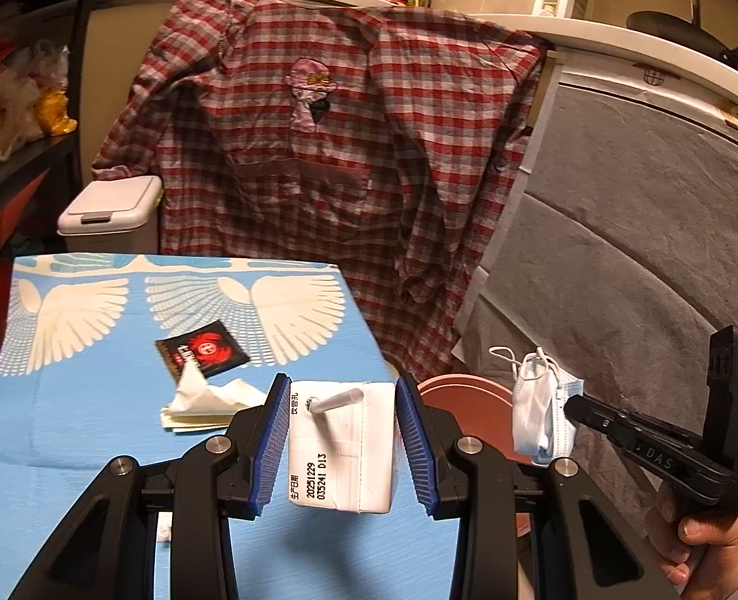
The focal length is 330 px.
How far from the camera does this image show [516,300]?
496 millimetres

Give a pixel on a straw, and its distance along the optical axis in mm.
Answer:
[338,400], 111 mm

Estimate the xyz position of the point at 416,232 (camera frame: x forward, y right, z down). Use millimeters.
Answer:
(590, 86, -122)

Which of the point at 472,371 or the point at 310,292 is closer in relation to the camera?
the point at 310,292

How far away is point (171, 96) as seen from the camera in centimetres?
49.9

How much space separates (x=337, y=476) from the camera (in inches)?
4.14

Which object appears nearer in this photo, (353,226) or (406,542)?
(406,542)

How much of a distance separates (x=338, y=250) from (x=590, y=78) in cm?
60.6

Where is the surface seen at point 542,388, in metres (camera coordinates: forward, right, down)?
(0.233, 0.139, 0.070)

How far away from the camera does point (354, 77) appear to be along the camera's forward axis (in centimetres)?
51.4

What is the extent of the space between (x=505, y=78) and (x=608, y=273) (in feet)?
1.111

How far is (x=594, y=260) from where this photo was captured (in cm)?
37.1

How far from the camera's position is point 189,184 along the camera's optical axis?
64.8cm

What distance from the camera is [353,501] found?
0.101 m

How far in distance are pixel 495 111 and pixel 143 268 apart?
1.846 ft

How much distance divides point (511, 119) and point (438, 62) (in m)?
0.156

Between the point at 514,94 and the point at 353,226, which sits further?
the point at 353,226

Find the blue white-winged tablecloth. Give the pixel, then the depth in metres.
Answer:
[75, 433], 0.188 metres

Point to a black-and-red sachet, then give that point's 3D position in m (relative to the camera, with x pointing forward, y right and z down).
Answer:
[201,352], at (0.321, -0.178, 0.057)

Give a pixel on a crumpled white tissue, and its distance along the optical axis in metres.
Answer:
[206,402], 0.243 metres

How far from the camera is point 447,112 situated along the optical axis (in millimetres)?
473
